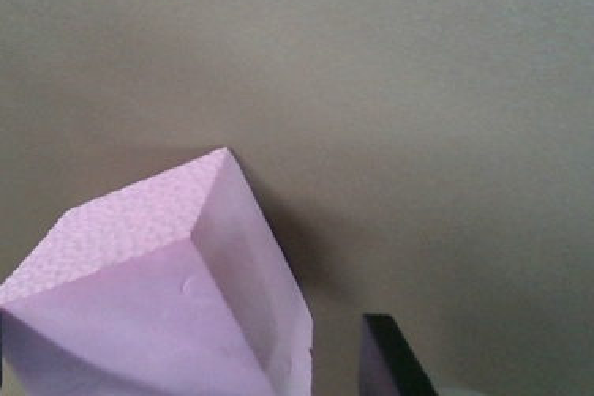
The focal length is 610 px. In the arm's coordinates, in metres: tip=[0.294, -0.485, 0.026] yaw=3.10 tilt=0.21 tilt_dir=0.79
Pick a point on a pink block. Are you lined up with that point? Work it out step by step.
Pink block: at (168, 360)
Spot straight below the gripper: (181, 343)
Gap right in the image ≈ 0.001 m
Gap up in the image ≈ 0.012 m (measured in the arm's xy plane; from this camera angle, the point appears below the landing spot)
Image right, in the arm's axes = (cos(yaw), sin(yaw)) = (cos(3.10), sin(3.10)) = (-0.999, 0.042)
Image up, in the arm's axes = (-sin(yaw), cos(yaw)) = (-0.042, -0.999)
Move = gap right × image right + gap up × image up = 0.001 × (-0.999, 0.042) + 0.012 × (-0.042, -0.999) = (-0.002, -0.012) m
New position = tip + move = (0.294, -0.485) + (-0.002, -0.012) = (0.292, -0.497) m
Distance to move = √((-0.002)² + (-0.012)²) = 0.012 m
Lined up (within 0.02 m)? 0.012 < 0.02, so yes
